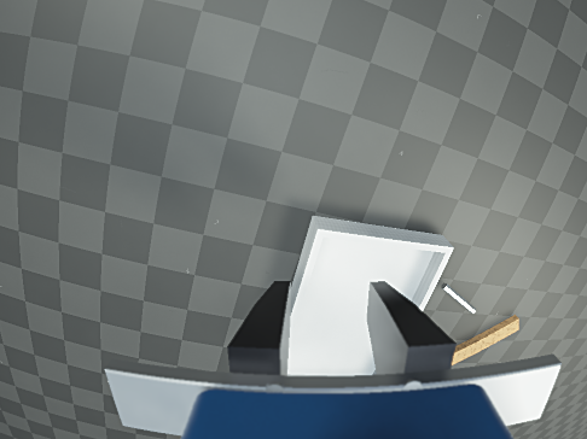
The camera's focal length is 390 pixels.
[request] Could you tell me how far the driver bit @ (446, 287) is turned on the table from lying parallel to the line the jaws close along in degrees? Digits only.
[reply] 42
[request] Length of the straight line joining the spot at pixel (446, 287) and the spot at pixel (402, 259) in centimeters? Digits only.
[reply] 4
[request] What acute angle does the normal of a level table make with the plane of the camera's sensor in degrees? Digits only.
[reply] 61
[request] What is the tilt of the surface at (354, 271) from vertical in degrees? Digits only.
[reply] 90
